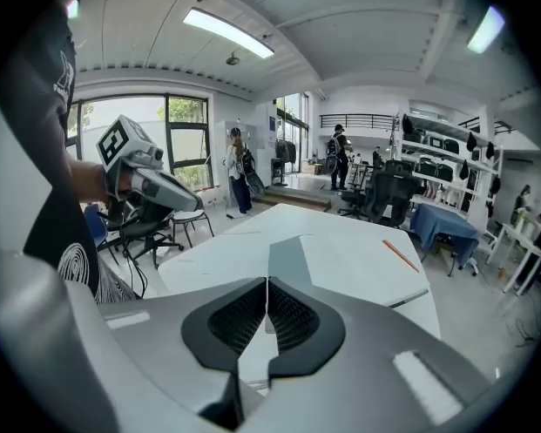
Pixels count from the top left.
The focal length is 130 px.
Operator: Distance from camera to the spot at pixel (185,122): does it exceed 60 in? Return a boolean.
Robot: true
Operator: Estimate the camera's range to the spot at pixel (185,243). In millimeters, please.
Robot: approx. 1612 mm
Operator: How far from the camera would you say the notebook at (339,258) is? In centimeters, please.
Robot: approx. 24.1 cm
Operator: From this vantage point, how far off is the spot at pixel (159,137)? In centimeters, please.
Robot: approx. 185.5 cm
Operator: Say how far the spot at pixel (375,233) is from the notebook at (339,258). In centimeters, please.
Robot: approx. 38.6 cm
